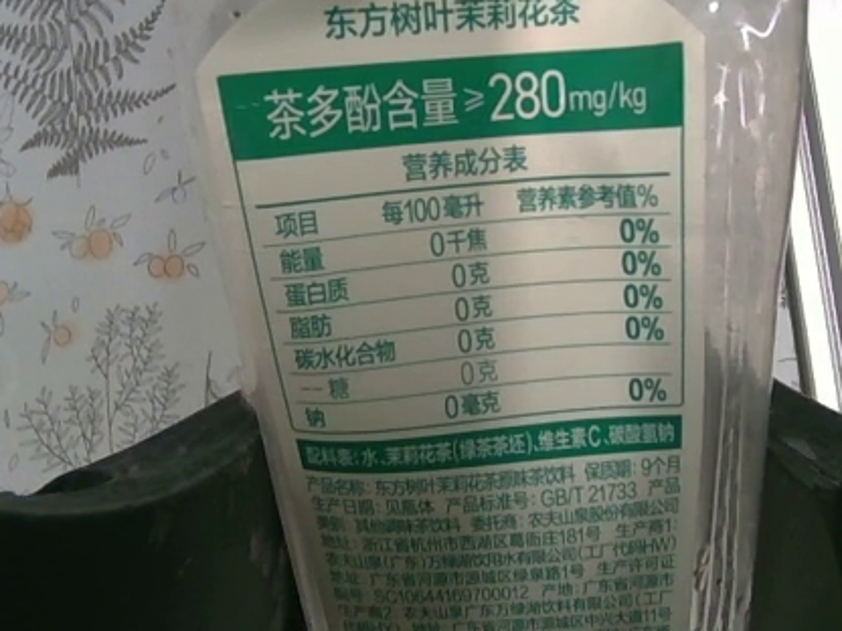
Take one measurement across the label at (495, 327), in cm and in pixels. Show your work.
True size ≈ 4.2 cm
Endpoints: (248, 332), (701, 324)
Size in the image = √((701 - 248)² + (332 - 324)²) = 453 px
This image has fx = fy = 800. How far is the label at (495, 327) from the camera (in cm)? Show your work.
Distance = focal length · true size / size in the image = 800 · 4.2 / 453 = 7.4 cm
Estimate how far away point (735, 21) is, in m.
0.070
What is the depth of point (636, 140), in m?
0.070
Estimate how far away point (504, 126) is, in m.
0.069
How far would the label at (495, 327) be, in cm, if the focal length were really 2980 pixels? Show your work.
Distance = focal length · true size / size in the image = 2980 · 4.2 / 453 = 27.6 cm
